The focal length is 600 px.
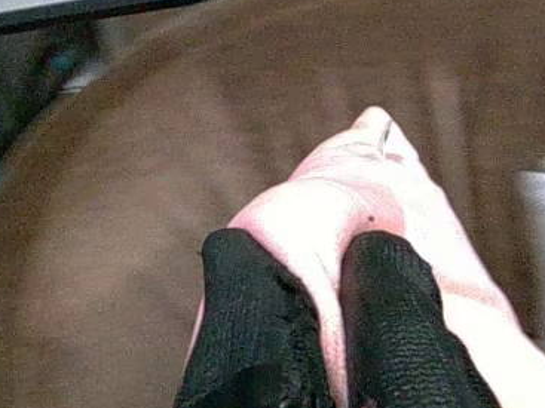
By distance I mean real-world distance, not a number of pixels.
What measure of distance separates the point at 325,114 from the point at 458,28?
146 millimetres

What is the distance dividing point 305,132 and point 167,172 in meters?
0.132

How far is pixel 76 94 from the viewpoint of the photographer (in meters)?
0.540

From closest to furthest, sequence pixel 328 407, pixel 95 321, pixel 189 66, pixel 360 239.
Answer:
pixel 328 407 → pixel 360 239 → pixel 95 321 → pixel 189 66

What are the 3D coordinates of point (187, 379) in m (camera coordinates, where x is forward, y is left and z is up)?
(0.065, 0.009, -0.019)

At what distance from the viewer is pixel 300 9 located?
566 mm

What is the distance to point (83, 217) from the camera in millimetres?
458

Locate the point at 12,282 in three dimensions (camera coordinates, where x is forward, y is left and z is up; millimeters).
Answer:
(430, 185, -56)

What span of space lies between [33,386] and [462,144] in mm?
410

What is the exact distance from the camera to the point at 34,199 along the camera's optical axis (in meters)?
0.464

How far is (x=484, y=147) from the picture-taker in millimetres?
560

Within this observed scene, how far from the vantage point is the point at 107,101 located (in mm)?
518

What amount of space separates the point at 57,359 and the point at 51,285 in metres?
0.052

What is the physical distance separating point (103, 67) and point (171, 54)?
6.8 centimetres

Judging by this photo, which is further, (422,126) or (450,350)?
(422,126)

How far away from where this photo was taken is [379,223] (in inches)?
4.11

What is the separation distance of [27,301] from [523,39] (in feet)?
1.552

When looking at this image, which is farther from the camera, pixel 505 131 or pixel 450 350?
pixel 505 131

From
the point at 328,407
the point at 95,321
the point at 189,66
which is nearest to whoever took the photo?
the point at 328,407

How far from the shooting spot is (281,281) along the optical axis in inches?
2.92

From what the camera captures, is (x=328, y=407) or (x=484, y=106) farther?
(x=484, y=106)

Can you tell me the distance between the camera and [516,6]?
554mm

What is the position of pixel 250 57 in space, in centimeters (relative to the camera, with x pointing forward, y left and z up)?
(54.8, 2.0, 13.4)
